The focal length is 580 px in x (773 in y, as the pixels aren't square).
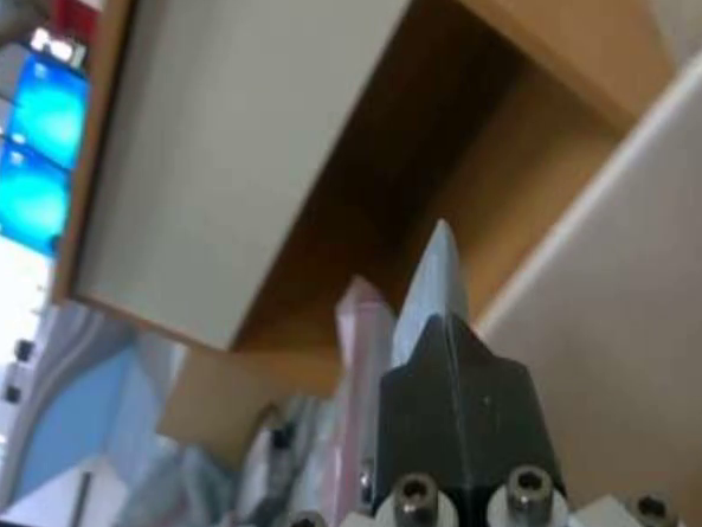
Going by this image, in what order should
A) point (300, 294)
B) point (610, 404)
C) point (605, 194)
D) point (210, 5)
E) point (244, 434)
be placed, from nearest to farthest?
1. point (605, 194)
2. point (610, 404)
3. point (210, 5)
4. point (300, 294)
5. point (244, 434)

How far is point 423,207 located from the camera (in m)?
0.766

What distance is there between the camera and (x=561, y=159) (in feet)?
1.748

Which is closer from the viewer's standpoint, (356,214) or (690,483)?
(690,483)

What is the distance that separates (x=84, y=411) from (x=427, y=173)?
543.8 centimetres

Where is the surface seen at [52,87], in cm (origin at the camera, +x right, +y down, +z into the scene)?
(-285.8, -127.0, 596.3)

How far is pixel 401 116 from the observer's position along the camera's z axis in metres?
0.797

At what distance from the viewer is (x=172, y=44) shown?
15.81 inches

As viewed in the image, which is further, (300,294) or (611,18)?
(300,294)

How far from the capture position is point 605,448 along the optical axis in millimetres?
269

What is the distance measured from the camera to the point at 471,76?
0.732 metres

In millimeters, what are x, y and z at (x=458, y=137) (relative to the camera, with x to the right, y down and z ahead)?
(138, -117, 728)

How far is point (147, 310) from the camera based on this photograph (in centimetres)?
56.9

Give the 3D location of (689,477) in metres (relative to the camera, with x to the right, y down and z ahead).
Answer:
(0.172, 0.082, 0.276)

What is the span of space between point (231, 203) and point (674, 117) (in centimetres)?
36.9

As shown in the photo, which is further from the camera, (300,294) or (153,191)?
(300,294)

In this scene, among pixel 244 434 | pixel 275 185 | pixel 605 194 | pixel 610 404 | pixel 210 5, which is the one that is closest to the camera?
pixel 605 194

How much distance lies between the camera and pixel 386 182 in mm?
854

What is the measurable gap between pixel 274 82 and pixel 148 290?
0.218 metres

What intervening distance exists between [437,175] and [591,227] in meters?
0.554

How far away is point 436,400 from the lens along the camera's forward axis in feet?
0.406

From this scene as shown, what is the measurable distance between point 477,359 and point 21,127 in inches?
262.16
